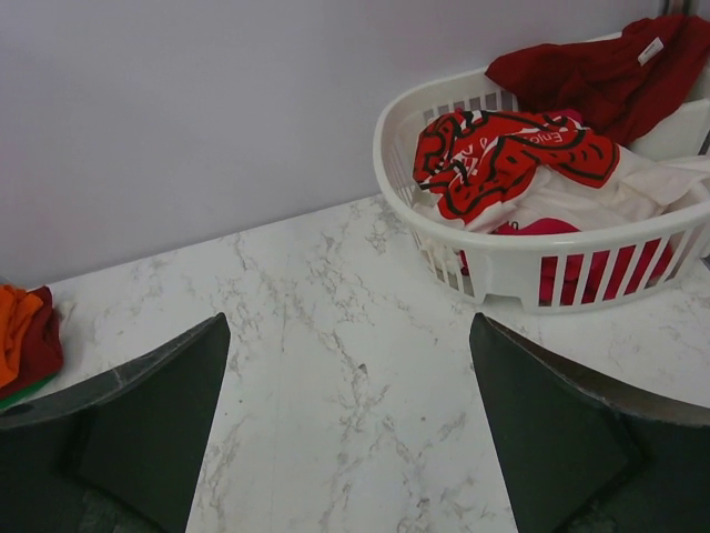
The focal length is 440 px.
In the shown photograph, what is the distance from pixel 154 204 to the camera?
73.7cm

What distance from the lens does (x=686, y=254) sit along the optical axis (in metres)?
0.425

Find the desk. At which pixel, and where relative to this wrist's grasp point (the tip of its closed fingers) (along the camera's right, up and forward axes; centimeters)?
(322, 455), offset (-3.2, -18.6, 32.6)

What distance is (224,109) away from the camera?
2.013 feet

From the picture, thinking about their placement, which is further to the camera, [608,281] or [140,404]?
[608,281]

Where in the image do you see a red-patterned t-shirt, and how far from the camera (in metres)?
(504, 157), 0.450 metres

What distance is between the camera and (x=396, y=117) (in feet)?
1.918

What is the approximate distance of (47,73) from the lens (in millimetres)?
565

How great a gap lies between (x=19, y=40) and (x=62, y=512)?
0.677m

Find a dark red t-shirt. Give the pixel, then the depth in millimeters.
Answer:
(599, 72), 526 millimeters

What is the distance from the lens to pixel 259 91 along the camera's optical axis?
59.6 cm

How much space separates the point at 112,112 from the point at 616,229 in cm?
64.3

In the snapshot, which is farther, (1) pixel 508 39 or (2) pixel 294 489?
(1) pixel 508 39

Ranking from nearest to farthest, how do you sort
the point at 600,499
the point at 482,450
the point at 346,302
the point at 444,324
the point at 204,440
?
the point at 600,499 → the point at 204,440 → the point at 482,450 → the point at 444,324 → the point at 346,302

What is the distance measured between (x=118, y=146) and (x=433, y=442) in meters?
0.604

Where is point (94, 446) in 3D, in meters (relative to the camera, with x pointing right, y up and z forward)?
(-0.045, -0.031, 0.074)

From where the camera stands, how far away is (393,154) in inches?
22.60

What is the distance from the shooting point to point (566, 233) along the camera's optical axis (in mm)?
372

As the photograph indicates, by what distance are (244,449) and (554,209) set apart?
437 mm

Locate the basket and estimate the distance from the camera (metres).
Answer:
(438, 233), 0.417 metres

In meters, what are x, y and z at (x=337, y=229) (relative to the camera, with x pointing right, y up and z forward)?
(-0.025, 0.062, 0.706)
